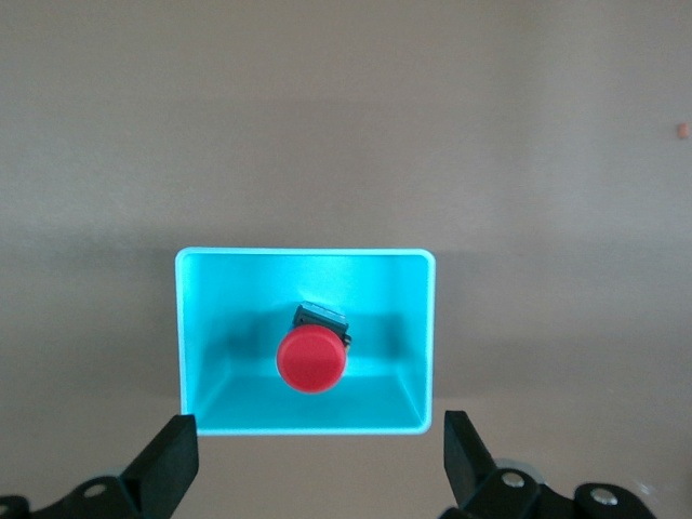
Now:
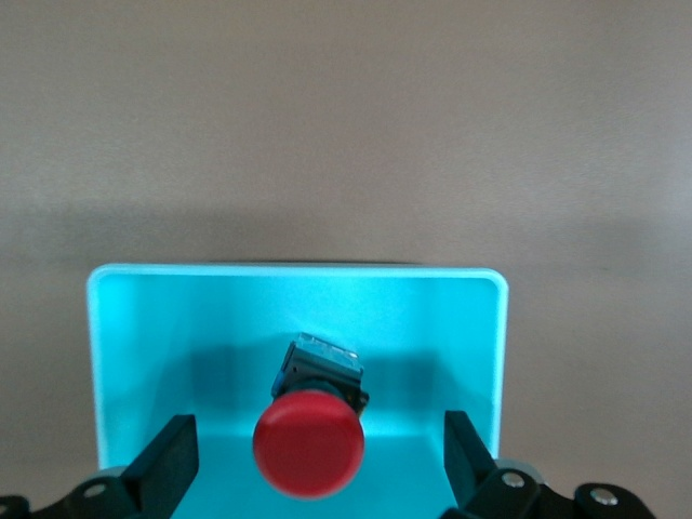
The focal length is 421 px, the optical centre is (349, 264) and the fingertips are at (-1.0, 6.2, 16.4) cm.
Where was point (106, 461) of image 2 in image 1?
[184, 376]
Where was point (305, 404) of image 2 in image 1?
[309, 332]
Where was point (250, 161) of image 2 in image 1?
[269, 181]
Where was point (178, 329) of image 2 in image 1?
[220, 298]
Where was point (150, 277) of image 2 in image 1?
[209, 256]
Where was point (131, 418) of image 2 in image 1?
[196, 350]
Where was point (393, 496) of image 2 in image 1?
[368, 407]
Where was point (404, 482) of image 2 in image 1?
[377, 400]
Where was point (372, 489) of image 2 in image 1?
[354, 404]
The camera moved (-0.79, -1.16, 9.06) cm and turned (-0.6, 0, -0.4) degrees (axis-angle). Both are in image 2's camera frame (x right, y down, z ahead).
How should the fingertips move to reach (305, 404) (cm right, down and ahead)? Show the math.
Match in image 1: (309, 332)
Lens distortion: small
Without the rotation = (309, 332) rotated by (0.6, 0, 0.4) degrees = (309, 327)
Shift in y = 327 - 404 = -77 px
Pixels from centre = 327 - 264 = 63 px
Depth = (focal length * move down - pixels from centre * move ahead) / shift = (421 * (-1.16) - 63 * 9.06) / (-77) = (-488.36 - 570.78) / (-77) = -1059.14 / (-77) = 13.8 cm
Right of the camera = (x - centre x) * depth / focal length = (305 - 349) * 13.8 / 421 = -1.4 cm
Down from the camera = (y - centre y) * depth / focal length = (404 - 264) * 13.8 / 421 = 4.6 cm
From the fingertips = (right, down, depth) - fingertips = (-1.4, 4.6, 13.8) - (-1.0, 6.2, 16.4) = (-0.4, -1.6, -2.6) cm
Between the fingers? no
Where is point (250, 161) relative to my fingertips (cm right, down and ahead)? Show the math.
Match in image 1: (269, 181)
Lens distortion: small
Without the rotation = (269, 181) rotated by (0.6, 0, 0.4) degrees = (269, 176)
Shift in x = 269 - 250 = 19 px
Pixels from centre = 269 - 349 = -80 px
Depth = (focal length * move right - pixels from centre * move ahead) / shift = (421 * (-0.79) - (-80) * 9.06) / 19 = (-332.59 - (-724.8)) / 19 = 392.21 / 19 = 20.6 cm
Right of the camera = (x - centre x) * depth / focal length = (250 - 349) * 20.6 / 421 = -4.8 cm
Down from the camera = (y - centre y) * depth / focal length = (161 - 264) * 20.6 / 421 = -5.0 cm
From the fingertips = (right, down, depth) - fingertips = (-4.8, -5.0, 20.6) - (-1.0, 6.2, 16.4) = (-3.8, -11.2, 4.2) cm
Between the fingers? no
